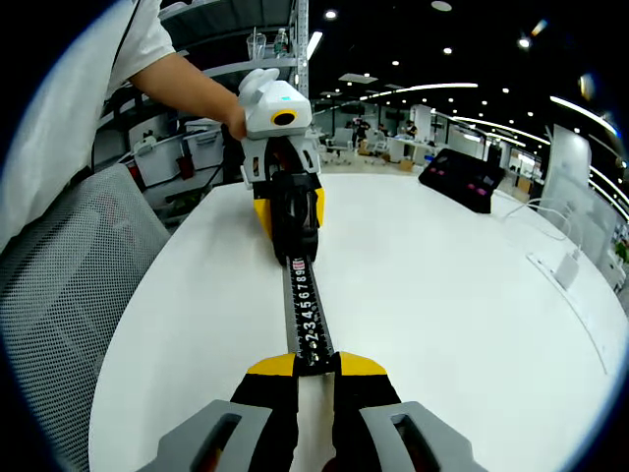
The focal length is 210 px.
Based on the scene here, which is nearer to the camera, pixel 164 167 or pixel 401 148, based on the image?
pixel 164 167

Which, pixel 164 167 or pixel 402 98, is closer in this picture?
pixel 164 167

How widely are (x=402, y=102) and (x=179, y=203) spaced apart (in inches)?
234.82

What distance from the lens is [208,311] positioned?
166 millimetres

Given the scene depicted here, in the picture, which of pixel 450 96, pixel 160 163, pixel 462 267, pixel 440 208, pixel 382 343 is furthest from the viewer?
pixel 450 96

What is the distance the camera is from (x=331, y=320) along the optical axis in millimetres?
163

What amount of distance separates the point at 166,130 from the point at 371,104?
515.2 cm

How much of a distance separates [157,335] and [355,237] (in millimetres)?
258

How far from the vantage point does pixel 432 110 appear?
4099mm

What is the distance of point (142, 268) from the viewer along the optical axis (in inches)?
8.65

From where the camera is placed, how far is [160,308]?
0.530 feet

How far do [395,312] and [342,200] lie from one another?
0.28 m

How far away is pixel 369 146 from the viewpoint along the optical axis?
458.3 cm

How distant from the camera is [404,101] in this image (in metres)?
4.35

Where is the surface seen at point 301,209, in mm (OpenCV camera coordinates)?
(-16, -39, 203)

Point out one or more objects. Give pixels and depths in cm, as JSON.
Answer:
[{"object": "case", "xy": [293, 221], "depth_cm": 20.1}, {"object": "blade", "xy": [307, 315], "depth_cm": 14.5}]

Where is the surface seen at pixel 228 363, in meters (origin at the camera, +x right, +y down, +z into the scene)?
(-0.064, 0.082, 0.125)

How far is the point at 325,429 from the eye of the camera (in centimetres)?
8.9
